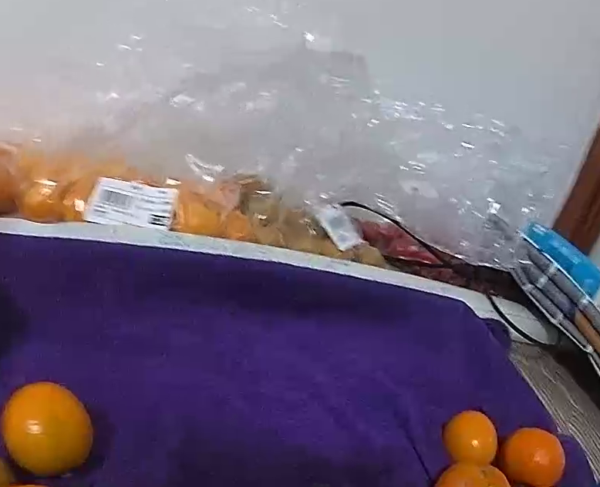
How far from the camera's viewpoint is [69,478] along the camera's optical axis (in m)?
0.142

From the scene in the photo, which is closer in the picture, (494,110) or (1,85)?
(1,85)

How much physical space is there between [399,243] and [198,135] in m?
0.201

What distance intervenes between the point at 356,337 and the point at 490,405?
10.2cm

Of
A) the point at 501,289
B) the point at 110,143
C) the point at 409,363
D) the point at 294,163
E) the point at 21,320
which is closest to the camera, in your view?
the point at 21,320

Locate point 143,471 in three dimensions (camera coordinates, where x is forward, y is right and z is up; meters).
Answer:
(0.159, -0.059, -0.087)

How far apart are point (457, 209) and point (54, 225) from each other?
346mm

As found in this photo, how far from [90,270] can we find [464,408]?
0.236m

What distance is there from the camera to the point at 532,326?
1.360 ft

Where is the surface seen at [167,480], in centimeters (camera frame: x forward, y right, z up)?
(16.0, -4.9, -9.0)

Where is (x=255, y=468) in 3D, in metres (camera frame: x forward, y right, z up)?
(0.182, -0.017, -0.093)

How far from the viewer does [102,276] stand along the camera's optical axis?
229 millimetres

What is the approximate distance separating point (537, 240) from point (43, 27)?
0.564 meters

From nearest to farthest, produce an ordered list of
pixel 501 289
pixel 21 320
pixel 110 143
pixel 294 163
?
pixel 21 320 < pixel 110 143 < pixel 294 163 < pixel 501 289

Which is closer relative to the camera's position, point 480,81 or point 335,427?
point 335,427

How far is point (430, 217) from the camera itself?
16.17 inches

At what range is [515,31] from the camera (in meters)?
0.489

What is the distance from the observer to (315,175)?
0.391 meters

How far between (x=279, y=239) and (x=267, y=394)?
14.3 centimetres

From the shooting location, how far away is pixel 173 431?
0.181 meters

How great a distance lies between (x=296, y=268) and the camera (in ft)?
0.933

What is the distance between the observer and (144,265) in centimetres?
24.1

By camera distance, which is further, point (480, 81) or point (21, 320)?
point (480, 81)
